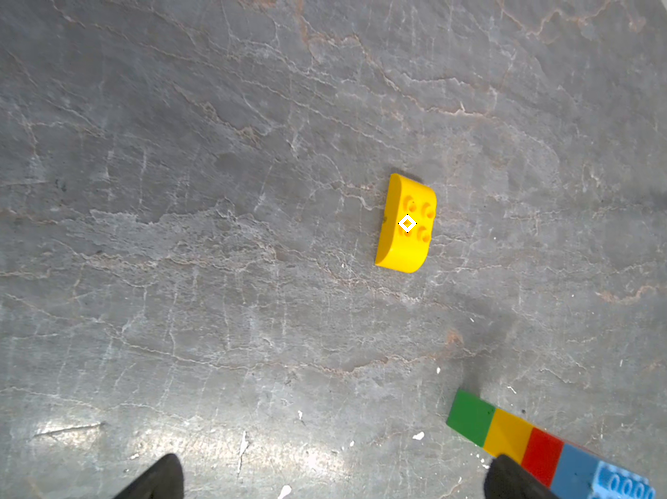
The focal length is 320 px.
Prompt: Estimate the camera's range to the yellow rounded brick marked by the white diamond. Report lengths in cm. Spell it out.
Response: twenty-two centimetres

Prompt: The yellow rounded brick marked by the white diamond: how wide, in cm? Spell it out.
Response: four centimetres

